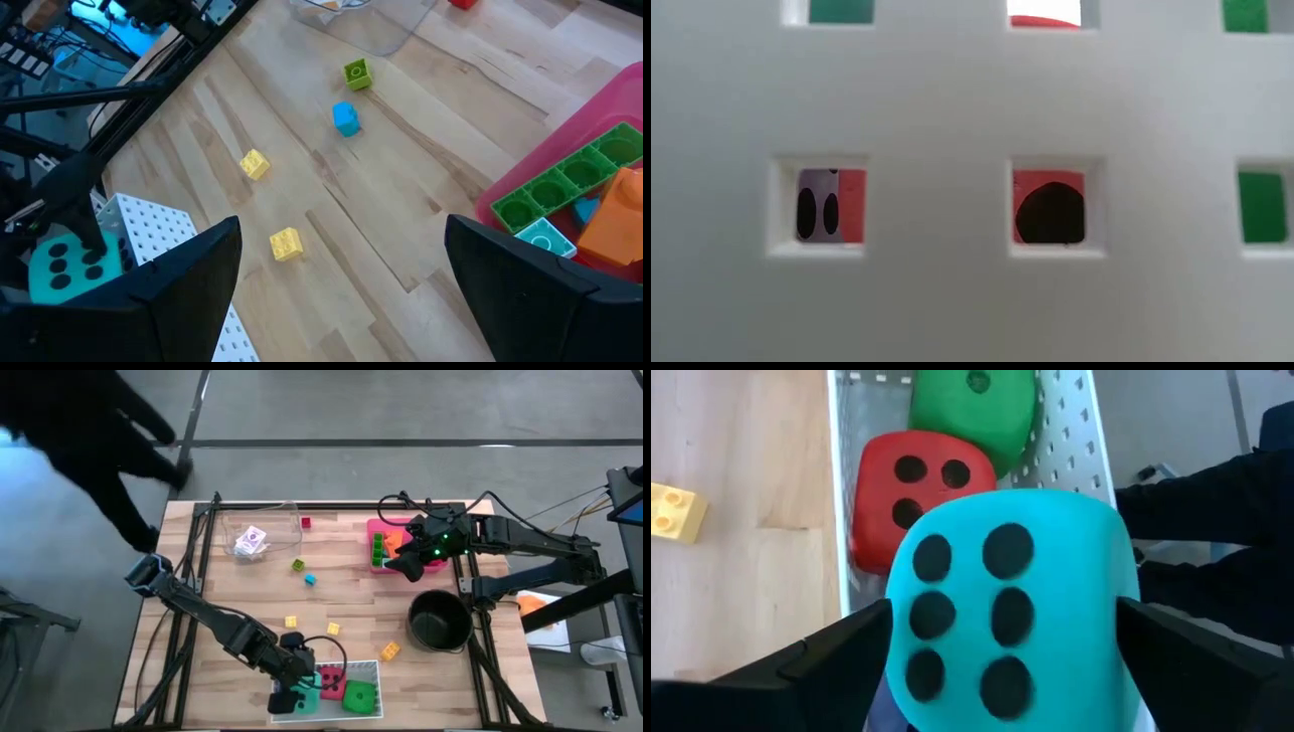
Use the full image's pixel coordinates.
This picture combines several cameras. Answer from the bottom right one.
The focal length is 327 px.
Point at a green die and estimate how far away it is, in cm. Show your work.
Location: (972, 406)
Endpoints: (908, 424), (1032, 424)
Size in the image = 1032 - 908 = 124 px
True size ≈ 8.1 cm
Distance = focal length × true size / size in the image = 327 × 8.1 / 124 = 21.4 cm
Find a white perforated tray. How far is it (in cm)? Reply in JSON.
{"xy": [1083, 439], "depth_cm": 19.1}
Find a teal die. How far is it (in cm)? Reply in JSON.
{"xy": [1013, 611], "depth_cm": 9.3}
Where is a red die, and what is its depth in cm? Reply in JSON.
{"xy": [917, 497], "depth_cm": 17.9}
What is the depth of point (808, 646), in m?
0.07
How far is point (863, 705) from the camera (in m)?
0.09
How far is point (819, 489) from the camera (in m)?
0.25
